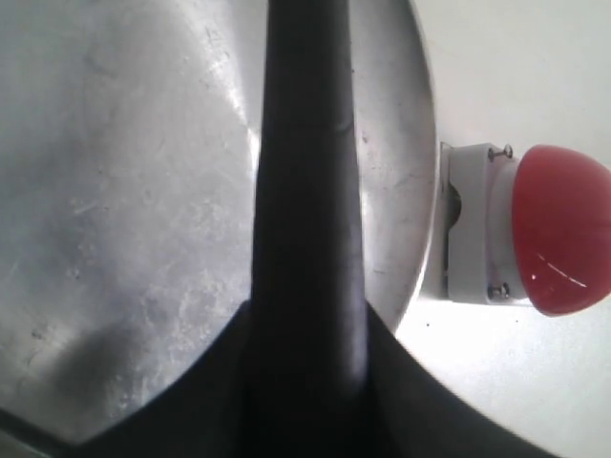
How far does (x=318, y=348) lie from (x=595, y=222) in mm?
199

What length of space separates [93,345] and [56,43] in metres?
0.074

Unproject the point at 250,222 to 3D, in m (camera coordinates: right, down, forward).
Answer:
(-0.018, 0.005, 0.156)

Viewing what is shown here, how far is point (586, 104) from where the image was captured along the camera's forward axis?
47.6 cm

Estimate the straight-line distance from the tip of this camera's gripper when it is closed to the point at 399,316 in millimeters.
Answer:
82

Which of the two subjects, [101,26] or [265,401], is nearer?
[265,401]

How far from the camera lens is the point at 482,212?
9.45 inches

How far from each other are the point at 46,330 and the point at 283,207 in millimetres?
66

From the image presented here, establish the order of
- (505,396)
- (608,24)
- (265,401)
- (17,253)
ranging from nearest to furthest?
(265,401) < (17,253) < (505,396) < (608,24)

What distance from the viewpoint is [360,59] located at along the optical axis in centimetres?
19.5

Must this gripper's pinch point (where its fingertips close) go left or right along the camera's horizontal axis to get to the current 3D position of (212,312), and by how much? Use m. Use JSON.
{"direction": "left", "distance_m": 0.030}

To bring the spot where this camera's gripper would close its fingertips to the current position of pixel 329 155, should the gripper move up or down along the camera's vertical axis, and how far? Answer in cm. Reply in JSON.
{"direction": "up", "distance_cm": 4.2}

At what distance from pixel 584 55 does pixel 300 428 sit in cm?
52.4

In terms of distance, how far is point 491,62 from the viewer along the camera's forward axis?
307mm

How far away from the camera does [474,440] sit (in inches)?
2.46

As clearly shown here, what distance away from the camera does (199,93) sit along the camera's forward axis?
0.142 m

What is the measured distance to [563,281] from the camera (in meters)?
0.230

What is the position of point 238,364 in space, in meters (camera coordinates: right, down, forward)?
(-0.012, 0.028, 0.084)

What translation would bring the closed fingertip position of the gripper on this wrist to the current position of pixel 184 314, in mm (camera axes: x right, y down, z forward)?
(-36, -1, 17)

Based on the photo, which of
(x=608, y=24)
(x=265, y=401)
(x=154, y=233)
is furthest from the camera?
(x=608, y=24)

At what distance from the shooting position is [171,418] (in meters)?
0.067

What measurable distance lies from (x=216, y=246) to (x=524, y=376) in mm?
282

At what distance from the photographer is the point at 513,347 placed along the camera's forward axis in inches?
12.60

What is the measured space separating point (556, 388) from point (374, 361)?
0.372 m

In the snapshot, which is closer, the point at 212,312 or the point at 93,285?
the point at 93,285

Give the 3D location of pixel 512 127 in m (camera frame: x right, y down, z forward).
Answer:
(0.146, -0.056, 0.332)

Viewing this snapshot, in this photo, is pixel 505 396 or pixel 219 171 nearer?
pixel 219 171
